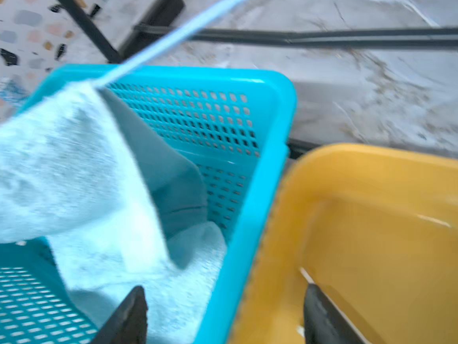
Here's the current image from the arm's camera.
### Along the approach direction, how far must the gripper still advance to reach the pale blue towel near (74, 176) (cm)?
Approx. 8.6 cm

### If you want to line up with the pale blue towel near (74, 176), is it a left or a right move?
Left

